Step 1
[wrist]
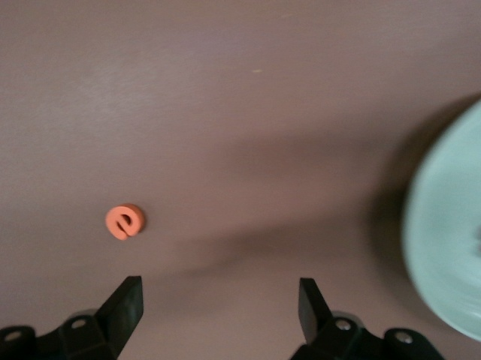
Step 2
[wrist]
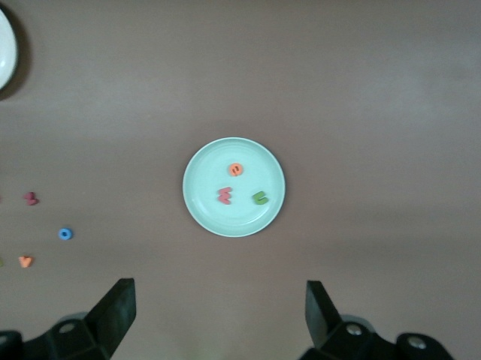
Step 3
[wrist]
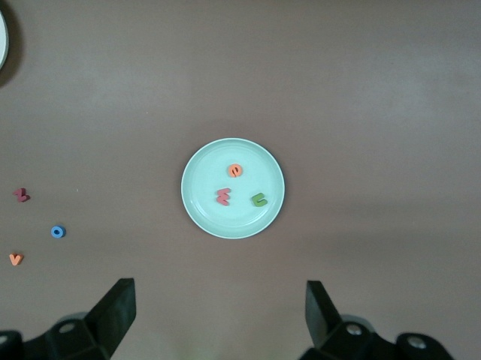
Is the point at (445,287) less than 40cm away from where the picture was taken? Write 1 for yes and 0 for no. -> 0
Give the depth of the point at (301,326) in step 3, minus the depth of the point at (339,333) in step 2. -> 52.6cm
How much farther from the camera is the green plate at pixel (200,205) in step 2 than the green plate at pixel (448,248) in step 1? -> 37.7cm
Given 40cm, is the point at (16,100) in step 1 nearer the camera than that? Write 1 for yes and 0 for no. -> 1
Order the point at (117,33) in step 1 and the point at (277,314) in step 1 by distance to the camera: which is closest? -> the point at (117,33) in step 1
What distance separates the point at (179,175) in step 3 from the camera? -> about 58.1cm
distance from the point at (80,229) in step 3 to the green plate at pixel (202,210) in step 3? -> about 26.3cm
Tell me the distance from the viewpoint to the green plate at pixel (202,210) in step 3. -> about 58.5cm
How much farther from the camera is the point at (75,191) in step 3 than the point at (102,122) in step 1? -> 38.2cm
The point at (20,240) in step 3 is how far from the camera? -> about 61.0cm
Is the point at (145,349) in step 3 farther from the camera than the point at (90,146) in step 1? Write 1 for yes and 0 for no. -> 1
